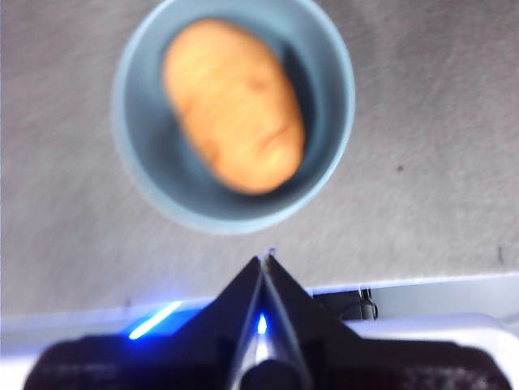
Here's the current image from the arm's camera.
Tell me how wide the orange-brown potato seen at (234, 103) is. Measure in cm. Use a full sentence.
For the orange-brown potato seen at (234, 103), the width is 6.1 cm.
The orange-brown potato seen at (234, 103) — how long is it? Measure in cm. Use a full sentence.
The actual length of the orange-brown potato seen at (234, 103) is close to 9.4 cm.
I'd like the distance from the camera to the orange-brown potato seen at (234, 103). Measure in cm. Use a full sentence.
The orange-brown potato seen at (234, 103) appears at a camera distance of 17.3 cm.
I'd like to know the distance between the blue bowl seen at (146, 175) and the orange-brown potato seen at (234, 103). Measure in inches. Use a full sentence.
A straight line from the blue bowl seen at (146, 175) to the orange-brown potato seen at (234, 103) would be 2.5 in long.
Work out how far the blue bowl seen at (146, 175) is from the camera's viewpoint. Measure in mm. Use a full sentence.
The blue bowl seen at (146, 175) is at a depth of 194 mm.
